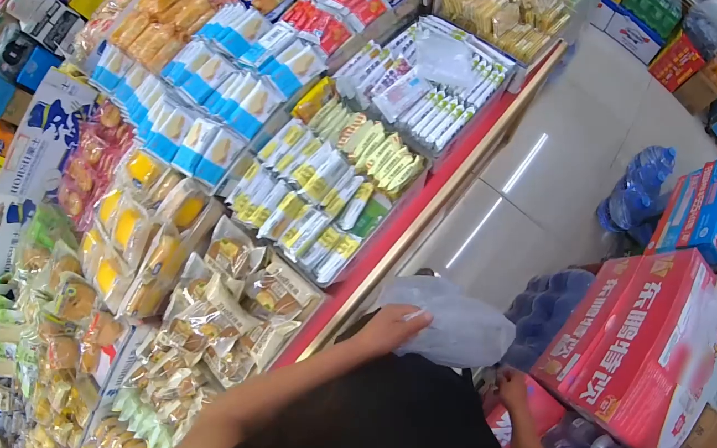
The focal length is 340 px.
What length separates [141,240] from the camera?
0.510 metres

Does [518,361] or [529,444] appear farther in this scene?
[518,361]

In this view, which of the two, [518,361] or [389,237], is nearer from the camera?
[389,237]

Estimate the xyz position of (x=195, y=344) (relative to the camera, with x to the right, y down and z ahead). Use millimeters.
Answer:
(-319, 224, 576)

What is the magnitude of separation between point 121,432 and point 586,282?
4.389 ft

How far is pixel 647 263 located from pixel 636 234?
882 mm

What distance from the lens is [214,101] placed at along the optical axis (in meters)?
0.533

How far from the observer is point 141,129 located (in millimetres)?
517

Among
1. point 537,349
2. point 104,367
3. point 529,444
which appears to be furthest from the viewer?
point 537,349

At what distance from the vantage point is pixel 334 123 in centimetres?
62.1

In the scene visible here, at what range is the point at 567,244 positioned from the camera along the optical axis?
1.336 metres

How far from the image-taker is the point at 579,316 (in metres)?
0.727

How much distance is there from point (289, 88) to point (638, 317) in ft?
2.622

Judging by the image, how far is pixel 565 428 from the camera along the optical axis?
57.5 cm

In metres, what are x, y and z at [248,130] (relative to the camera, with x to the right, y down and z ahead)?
(-0.184, -0.160, 0.538)

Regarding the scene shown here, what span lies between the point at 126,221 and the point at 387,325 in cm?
49.3

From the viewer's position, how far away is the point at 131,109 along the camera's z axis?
1.759ft

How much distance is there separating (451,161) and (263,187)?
0.398m

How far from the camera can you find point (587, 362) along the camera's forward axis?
0.566 m

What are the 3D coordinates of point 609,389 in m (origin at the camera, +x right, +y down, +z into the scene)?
(0.477, 0.293, 0.453)

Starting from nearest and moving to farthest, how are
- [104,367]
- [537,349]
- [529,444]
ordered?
[529,444] → [104,367] → [537,349]

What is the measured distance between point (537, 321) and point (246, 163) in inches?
37.19
